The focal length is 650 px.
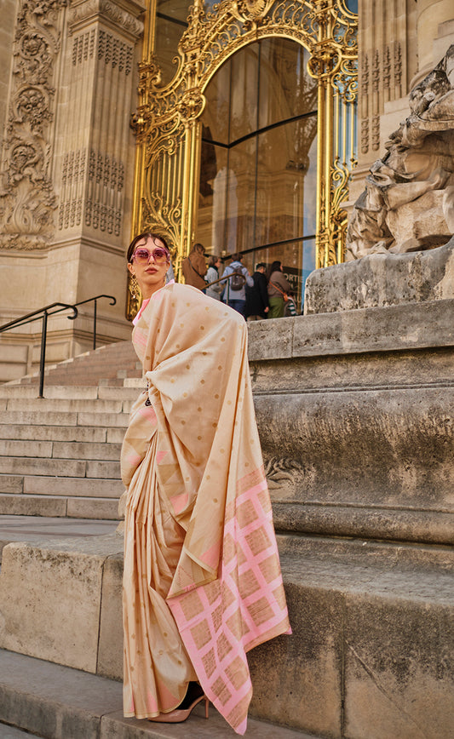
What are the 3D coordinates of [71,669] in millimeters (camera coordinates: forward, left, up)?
(2246, 532, -1030)

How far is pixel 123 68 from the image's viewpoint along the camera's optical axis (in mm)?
13086

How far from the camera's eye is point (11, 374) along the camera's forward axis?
1194 cm

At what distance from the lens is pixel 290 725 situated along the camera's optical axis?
5.83 feet

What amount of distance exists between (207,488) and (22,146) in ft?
41.2

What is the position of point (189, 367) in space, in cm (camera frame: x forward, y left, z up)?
(189, 11, 1)

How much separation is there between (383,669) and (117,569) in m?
0.91

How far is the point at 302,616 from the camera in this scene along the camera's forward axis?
1.82 m

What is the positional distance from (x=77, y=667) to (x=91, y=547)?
0.40m

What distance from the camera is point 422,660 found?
1604mm

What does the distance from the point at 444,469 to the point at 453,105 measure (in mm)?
1731

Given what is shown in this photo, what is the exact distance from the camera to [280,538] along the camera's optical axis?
2.29 m

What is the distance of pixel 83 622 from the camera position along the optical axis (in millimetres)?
2230

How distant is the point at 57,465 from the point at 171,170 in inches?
345

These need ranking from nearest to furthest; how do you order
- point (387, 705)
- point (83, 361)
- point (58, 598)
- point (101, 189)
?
point (387, 705)
point (58, 598)
point (83, 361)
point (101, 189)

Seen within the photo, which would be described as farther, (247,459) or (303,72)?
(303,72)

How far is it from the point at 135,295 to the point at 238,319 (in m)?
11.0

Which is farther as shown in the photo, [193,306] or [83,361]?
[83,361]

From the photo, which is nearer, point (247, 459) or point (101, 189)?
point (247, 459)

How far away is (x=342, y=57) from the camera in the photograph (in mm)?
10695

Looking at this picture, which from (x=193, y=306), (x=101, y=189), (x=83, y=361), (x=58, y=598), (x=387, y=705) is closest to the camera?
(x=387, y=705)

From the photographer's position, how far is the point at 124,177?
12969mm

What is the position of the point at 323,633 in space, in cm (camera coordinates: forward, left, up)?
(178, -26, -72)
